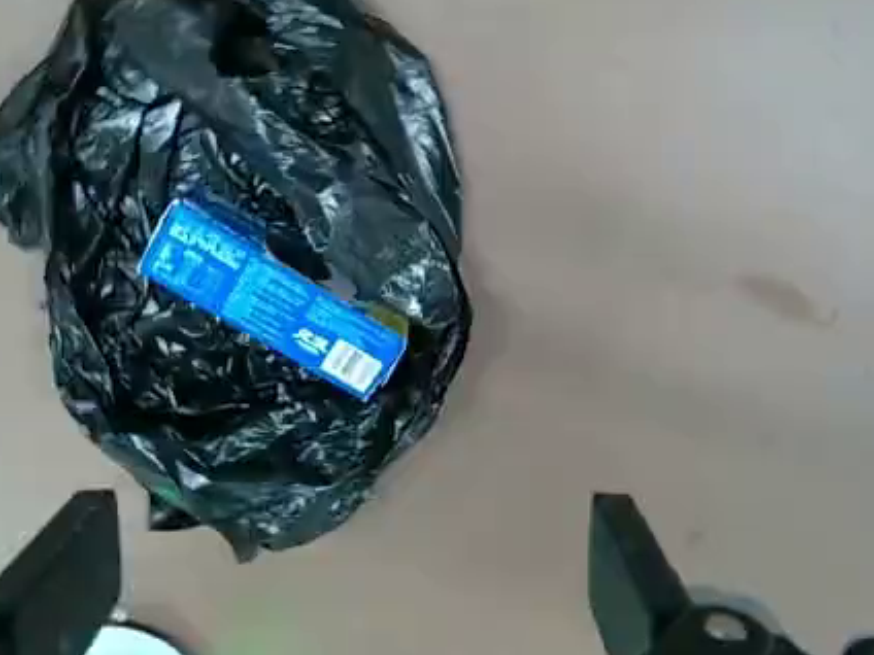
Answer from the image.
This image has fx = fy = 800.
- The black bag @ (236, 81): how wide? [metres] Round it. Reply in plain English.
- The black bag @ (236, 81) is approximately 0.33 metres in width.
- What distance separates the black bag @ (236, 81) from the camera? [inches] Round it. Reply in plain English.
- The black bag @ (236, 81) is at a depth of 17 inches.
